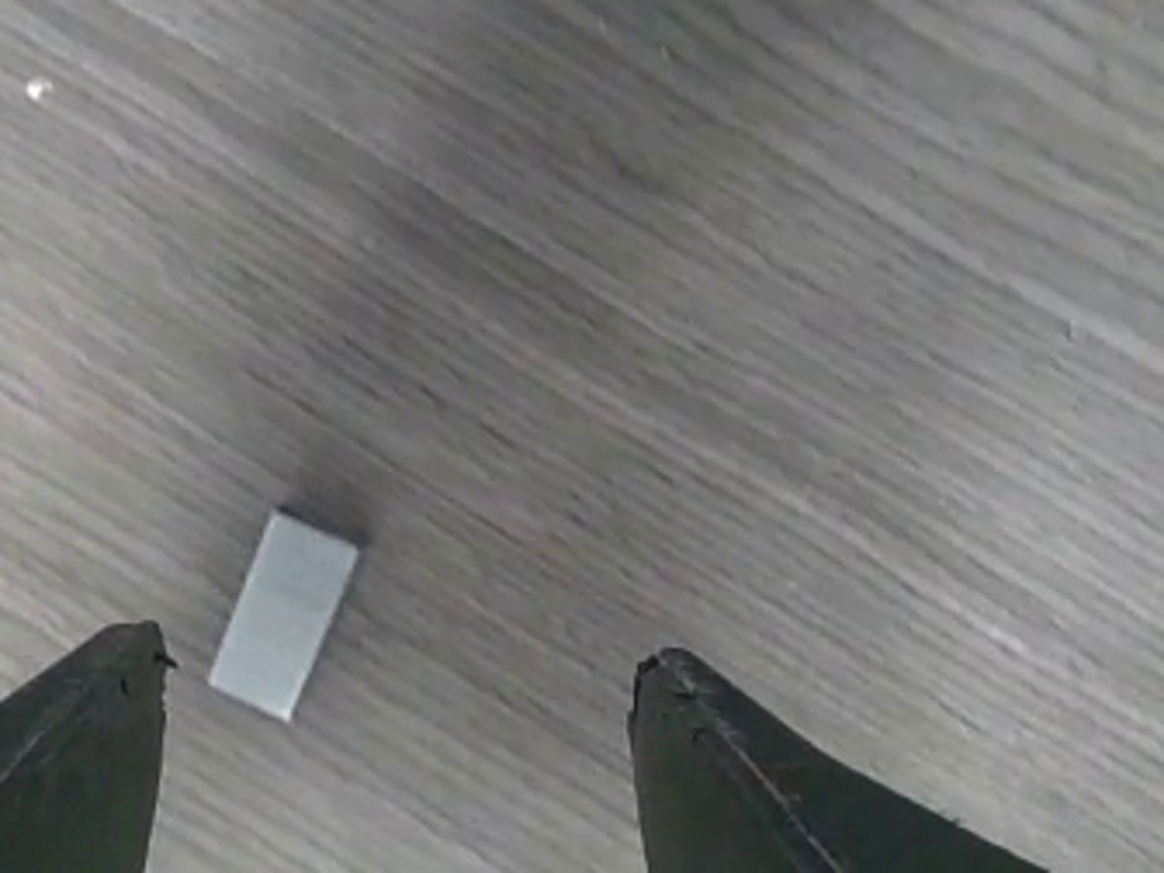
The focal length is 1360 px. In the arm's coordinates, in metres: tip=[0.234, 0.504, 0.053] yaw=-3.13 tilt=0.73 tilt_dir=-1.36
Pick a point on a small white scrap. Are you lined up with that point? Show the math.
Small white scrap: pixel (299, 573)
Spot straight below the gripper: (437, 612)
Gap right in the picture ≈ -0.017 m
Gap up in the picture ≈ 0.005 m
Picture right, in the arm's axes = (cos(yaw), sin(yaw)) = (cos(-3.13), sin(-3.13)) = (-1.000, -0.012)
Picture up, in the arm's axes = (-sin(yaw), cos(yaw)) = (0.012, -1.000)
Move = gap right * picture right + gap up * picture up = -0.017 * (-1.000, -0.012) + 0.005 * (0.012, -1.000) = (0.017, -0.005) m
Goal = tip + move = (0.234, 0.504) + (0.017, -0.005) = (0.251, 0.499) m
Distance to move = sqrt(0.017^2 + (-0.005)^2) = 0.018 m
Lined up (within 0.02 m)? 0.018 < 0.02, so yes
